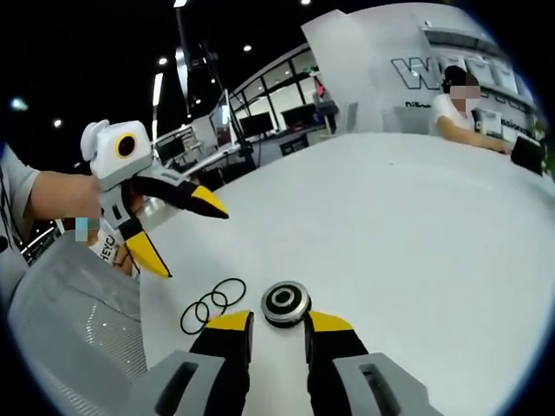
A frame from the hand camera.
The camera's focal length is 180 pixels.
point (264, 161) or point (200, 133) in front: point (264, 161)
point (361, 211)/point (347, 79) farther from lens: point (347, 79)
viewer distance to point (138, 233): 12.6cm
